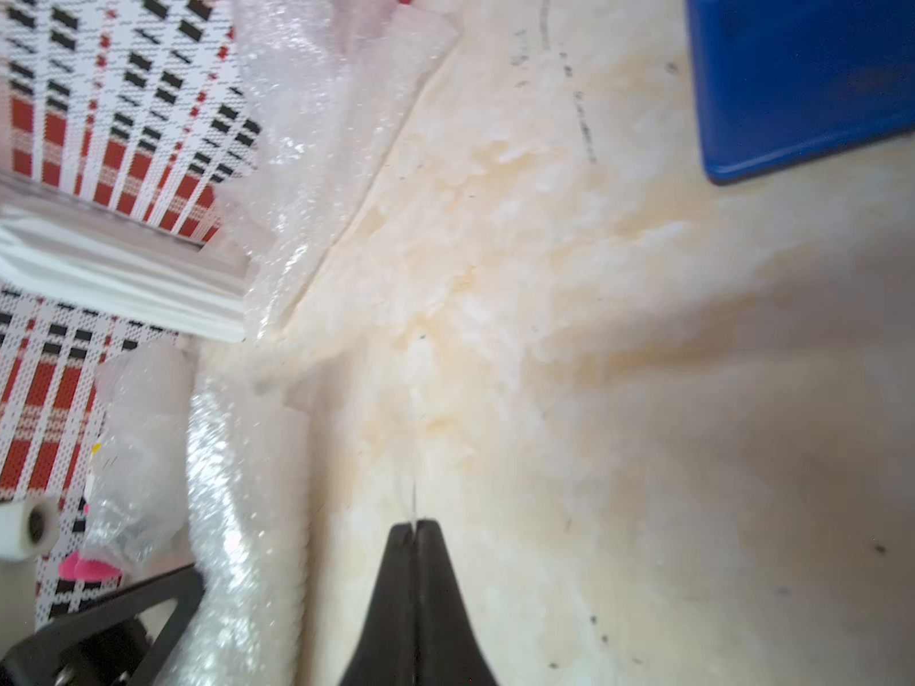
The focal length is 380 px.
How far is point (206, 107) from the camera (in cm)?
51.8
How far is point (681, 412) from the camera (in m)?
0.129
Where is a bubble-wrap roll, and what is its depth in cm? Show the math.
Location: (245, 439)
Edges: (189, 530), (306, 544)
Size in the image = √((306 - 189)² + (544 - 530)²) = 118 px
Physical size ≈ 6.7 cm
Distance from the camera = focal length × physical size / size in the image = 380 × 6.7 / 118 = 21.6 cm
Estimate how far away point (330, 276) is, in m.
0.342
